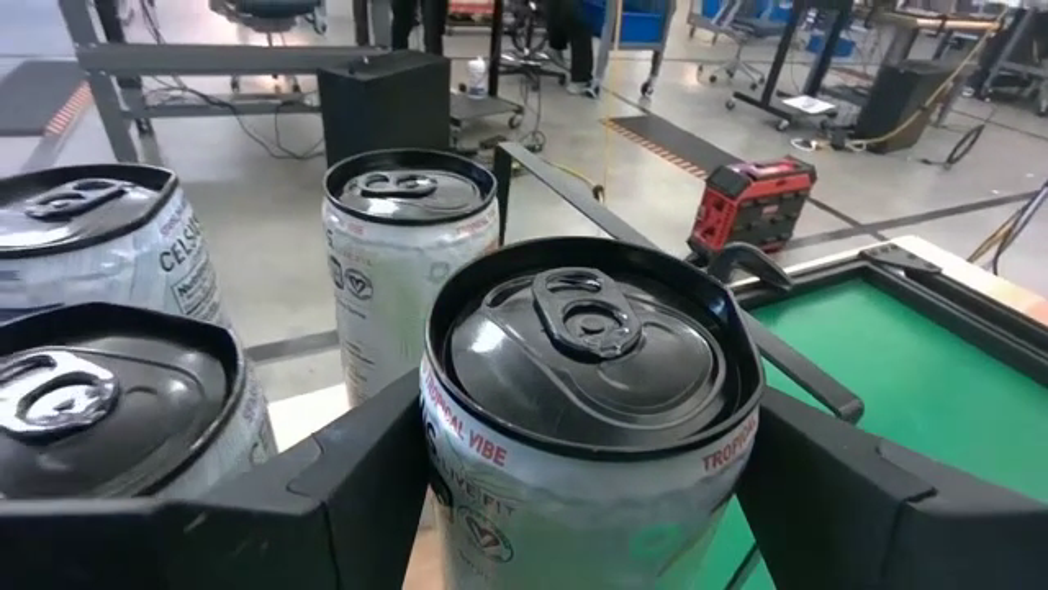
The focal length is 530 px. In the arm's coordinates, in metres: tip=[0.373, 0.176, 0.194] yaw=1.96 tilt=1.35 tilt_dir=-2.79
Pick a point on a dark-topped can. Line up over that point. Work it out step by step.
Dark-topped can: pixel (572, 354)
Where the gripper would land: (577, 393)
Error right in the picture: about -0.006 m
Error up in the picture: about -0.016 m (measured parallel to the ground, though from here the point appears above the landing spot)
Picture right, in the arm's axes = (cos(yaw), sin(yaw)) = (cos(1.96), sin(1.96)) = (-0.379, 0.925)
Picture up, in the arm's axes = (-sin(yaw), cos(yaw)) = (-0.925, -0.379)
Move = error right * picture right + error up * picture up = -0.006 * (-0.379, 0.925) + (-0.016) * (-0.925, -0.379) = (0.017, 0.001) m
New position = tip + move = (0.373, 0.176) + (0.017, 0.001) = (0.390, 0.177) m
Length of the move = sqrt(0.017^2 + 0.001^2) = 0.017 m
Already lined up (within 0.02 m)? 0.017 < 0.02, so yes
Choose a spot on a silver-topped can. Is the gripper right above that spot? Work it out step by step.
Silver-topped can: pixel (410, 187)
Where the gripper would land: (577, 393)
Error right in the picture: about -0.049 m
Error up in the picture: about 0.080 m
Picture right, in the arm's axes = (cos(yaw), sin(yaw)) = (cos(1.96), sin(1.96)) = (-0.379, 0.925)
Picture up, in the arm's axes = (-sin(yaw), cos(yaw)) = (-0.925, -0.379)
Move = error right * picture right + error up * picture up = -0.049 * (-0.379, 0.925) + 0.080 * (-0.925, -0.379) = (-0.055, -0.076) m
New position = tip + move = (0.373, 0.176) + (-0.055, -0.076) = (0.318, 0.100) m
Length of the move = sqrt((-0.055)^2 + (-0.076)^2) = 0.094 m
Lined up (within 0.02 m)? 0.094 >= 0.02, so no
